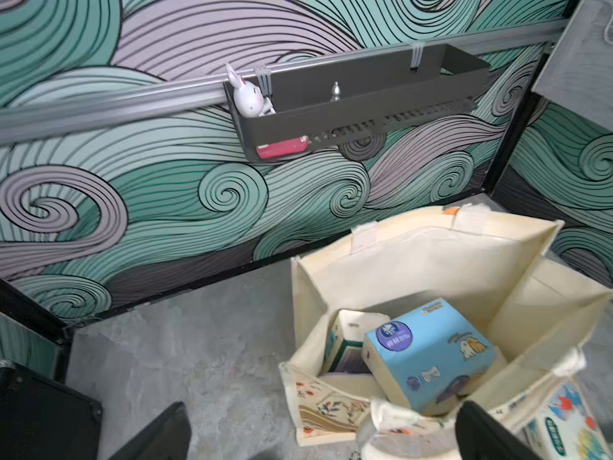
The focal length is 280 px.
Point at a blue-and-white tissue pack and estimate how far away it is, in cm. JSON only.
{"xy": [428, 354], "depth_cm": 34.5}
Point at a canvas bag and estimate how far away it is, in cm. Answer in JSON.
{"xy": [466, 254], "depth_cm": 39.1}
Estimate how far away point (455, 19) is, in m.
0.51
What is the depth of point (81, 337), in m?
0.58
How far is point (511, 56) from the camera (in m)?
0.62
